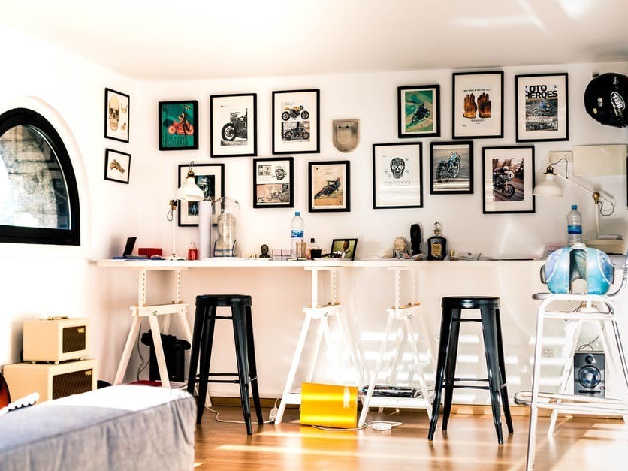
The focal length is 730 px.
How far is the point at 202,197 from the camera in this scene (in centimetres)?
507

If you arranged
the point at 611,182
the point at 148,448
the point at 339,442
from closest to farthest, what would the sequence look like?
the point at 148,448 → the point at 339,442 → the point at 611,182

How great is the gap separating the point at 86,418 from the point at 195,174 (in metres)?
4.20

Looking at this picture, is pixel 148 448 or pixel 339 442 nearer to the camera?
pixel 148 448

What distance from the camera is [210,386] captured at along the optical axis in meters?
5.43

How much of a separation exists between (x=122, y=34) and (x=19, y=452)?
360 cm

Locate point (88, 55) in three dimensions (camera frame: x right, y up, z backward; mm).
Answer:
(-1502, 1200, -4856)

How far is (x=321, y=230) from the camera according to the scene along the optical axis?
5.31 meters

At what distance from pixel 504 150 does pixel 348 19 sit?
5.33ft

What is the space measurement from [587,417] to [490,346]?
125 centimetres

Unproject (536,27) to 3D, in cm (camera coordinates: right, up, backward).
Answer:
(131, 122, -425)

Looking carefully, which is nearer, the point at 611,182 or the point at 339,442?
the point at 339,442

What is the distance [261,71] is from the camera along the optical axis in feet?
17.3

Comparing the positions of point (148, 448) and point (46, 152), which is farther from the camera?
point (46, 152)

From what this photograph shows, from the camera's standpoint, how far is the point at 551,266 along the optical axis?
10.6ft

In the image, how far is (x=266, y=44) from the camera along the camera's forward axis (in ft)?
15.1

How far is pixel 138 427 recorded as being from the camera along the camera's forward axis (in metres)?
1.51

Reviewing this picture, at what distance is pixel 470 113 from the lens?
16.8 ft

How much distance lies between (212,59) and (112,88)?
0.84m

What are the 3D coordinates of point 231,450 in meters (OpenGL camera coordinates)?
(-0.43, -1.14, -3.85)

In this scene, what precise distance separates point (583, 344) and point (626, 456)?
1.18 m

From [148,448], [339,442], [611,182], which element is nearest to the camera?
[148,448]

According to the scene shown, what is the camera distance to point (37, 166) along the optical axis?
4581mm
